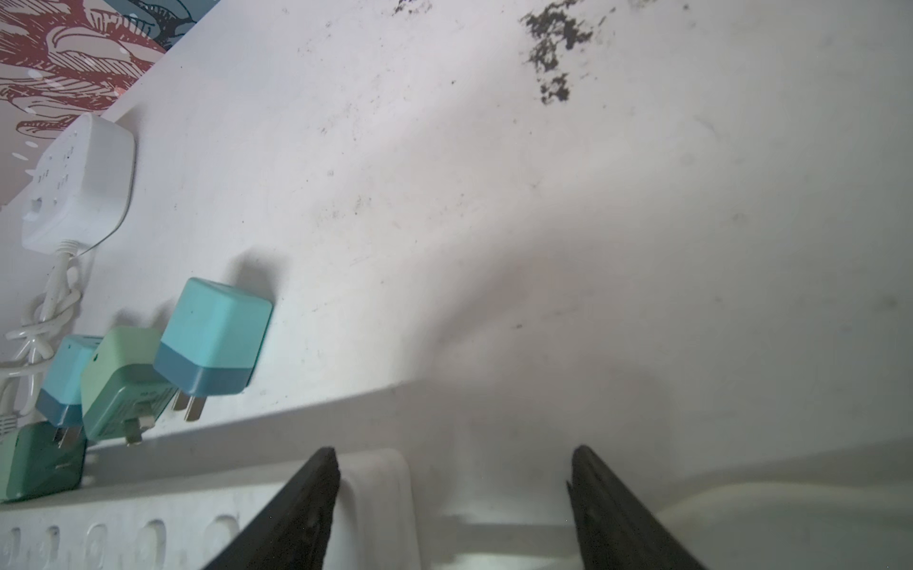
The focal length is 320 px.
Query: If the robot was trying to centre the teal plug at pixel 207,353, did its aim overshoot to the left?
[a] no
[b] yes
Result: a
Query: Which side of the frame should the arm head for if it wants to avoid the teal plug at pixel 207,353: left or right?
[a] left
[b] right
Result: b
